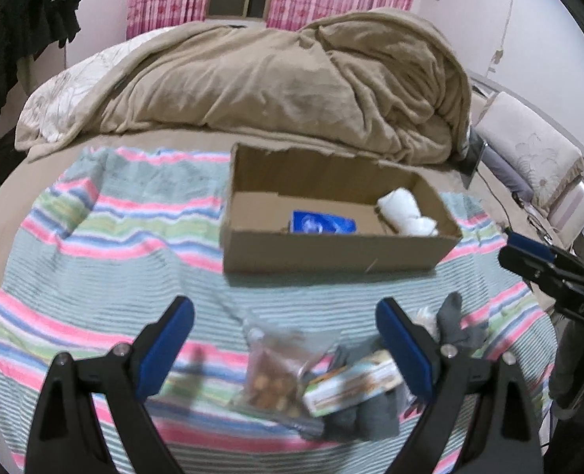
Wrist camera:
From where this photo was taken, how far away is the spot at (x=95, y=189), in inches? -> Approx. 9 inches
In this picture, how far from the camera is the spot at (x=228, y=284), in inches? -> Approx. 8 inches
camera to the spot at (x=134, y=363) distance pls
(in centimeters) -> Approx. 6 centimeters
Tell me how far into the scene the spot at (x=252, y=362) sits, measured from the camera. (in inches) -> Approx. 6 inches
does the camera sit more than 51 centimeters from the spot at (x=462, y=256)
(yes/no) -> No
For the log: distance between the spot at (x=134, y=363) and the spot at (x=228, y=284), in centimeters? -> Approx. 14 centimeters
